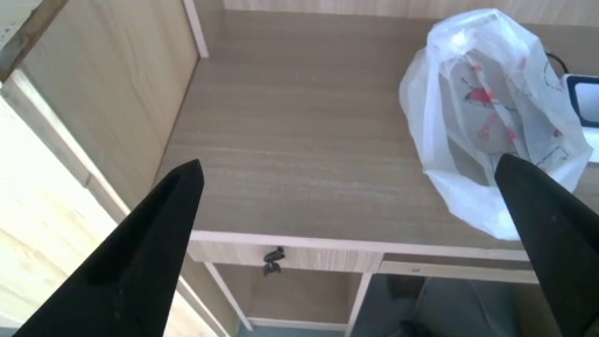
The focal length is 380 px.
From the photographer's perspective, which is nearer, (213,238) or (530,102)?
(213,238)

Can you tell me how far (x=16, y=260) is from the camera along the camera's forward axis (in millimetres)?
575

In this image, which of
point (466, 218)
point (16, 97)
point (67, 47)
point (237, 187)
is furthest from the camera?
point (237, 187)

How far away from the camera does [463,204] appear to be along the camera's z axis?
0.41m

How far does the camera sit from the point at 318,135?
558 millimetres

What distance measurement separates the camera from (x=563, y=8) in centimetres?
67.5

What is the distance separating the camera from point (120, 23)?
0.42 meters

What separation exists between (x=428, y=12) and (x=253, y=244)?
20.56 inches

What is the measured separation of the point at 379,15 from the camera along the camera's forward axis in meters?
0.72

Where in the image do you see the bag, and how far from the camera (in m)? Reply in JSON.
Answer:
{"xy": [493, 116], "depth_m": 0.563}

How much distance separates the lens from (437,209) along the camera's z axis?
48.4 centimetres

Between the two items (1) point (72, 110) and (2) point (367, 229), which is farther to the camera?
(2) point (367, 229)

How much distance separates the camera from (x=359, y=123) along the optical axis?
57.2 centimetres

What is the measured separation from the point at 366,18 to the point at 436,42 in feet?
0.79

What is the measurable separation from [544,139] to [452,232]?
0.17m

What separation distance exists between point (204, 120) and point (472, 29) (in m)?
0.40

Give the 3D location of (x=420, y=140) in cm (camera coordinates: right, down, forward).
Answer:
(14.5, -3.3, 47.1)

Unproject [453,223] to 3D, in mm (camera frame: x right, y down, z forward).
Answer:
(189, 68, 472)
